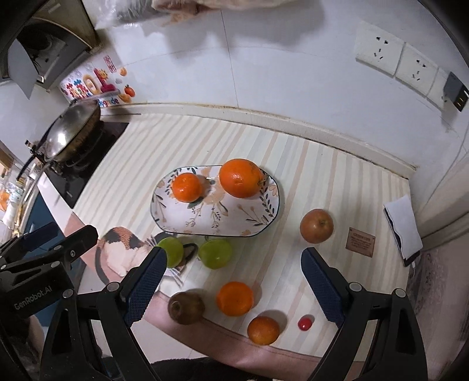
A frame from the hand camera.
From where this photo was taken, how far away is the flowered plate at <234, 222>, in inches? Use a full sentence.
The flowered plate at <234, 222> is at a depth of 13.9 inches.
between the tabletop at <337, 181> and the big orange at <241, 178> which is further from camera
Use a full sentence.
Ranking the tabletop at <337, 181> and the big orange at <241, 178> by depth, the farther comes out as the tabletop.
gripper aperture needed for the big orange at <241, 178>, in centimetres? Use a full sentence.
The big orange at <241, 178> measures 7.8 centimetres across.
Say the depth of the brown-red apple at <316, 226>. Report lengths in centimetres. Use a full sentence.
The brown-red apple at <316, 226> sits 27.9 centimetres from the camera.
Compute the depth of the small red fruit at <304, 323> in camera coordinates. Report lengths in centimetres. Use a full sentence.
The camera sees the small red fruit at <304, 323> at a depth of 24.4 centimetres.
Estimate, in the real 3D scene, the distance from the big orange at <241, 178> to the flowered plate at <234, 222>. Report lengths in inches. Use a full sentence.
In the real scene, the big orange at <241, 178> and the flowered plate at <234, 222> are separated by 3.6 inches, point to point.
